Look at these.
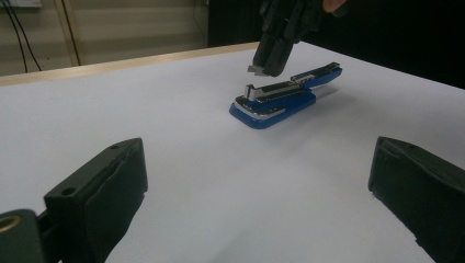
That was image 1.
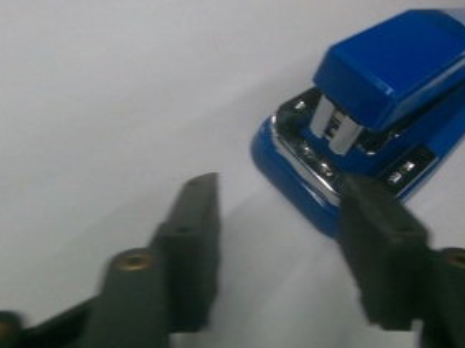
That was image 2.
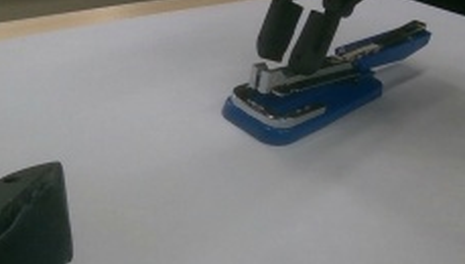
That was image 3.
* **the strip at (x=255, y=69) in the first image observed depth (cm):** 28
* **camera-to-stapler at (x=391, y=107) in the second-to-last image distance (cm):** 9
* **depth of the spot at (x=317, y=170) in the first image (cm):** 23
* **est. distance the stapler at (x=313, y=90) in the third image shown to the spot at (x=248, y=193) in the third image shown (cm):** 10
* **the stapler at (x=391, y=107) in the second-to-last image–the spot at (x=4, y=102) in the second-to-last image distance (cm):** 14
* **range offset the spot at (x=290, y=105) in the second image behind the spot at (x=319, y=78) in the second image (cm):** 3
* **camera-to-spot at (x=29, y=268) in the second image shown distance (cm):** 11
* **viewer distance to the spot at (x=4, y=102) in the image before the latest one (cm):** 14
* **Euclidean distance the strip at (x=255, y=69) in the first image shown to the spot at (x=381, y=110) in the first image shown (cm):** 22
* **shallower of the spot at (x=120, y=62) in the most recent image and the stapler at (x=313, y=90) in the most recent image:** stapler at (x=313, y=90) in the most recent image
